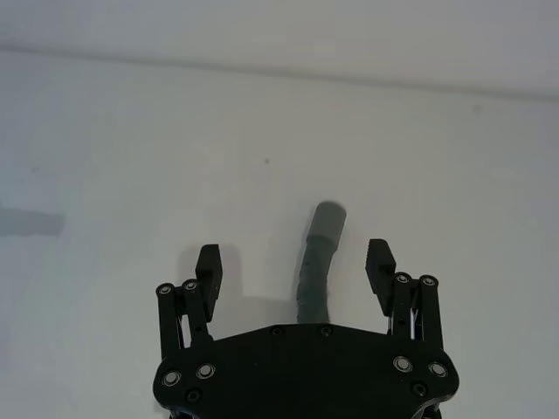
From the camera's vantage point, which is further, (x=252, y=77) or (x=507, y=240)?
(x=252, y=77)

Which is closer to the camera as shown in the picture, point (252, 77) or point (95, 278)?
point (95, 278)

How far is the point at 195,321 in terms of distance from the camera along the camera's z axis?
134mm

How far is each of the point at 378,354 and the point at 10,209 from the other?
1.120 ft

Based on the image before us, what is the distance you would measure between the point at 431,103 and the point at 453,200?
0.137m

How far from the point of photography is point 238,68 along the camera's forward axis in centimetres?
43.6

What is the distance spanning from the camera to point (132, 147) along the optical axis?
0.348 meters

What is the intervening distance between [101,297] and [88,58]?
0.352m

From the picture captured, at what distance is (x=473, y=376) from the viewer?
232 millimetres

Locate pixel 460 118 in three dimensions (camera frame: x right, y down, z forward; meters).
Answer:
(0.199, -0.101, 0.378)

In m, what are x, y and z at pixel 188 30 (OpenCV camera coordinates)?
(-0.112, -0.216, 0.410)

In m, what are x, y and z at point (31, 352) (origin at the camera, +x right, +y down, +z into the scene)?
(-0.176, 0.101, 0.240)

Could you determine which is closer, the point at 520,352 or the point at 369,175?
the point at 520,352

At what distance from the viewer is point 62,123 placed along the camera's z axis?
1.215ft

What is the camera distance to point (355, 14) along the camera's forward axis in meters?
0.350

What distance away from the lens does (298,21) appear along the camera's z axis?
37.0 centimetres

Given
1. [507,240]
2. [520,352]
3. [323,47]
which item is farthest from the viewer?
[323,47]

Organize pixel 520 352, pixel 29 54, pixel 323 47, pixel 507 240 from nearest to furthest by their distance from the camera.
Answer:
pixel 520 352, pixel 507 240, pixel 323 47, pixel 29 54

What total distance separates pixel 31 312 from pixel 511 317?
14.19 inches

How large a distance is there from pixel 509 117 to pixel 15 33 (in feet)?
2.093

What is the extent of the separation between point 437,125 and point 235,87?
0.232m

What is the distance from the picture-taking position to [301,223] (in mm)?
301

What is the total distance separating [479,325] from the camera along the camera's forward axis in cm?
25.3
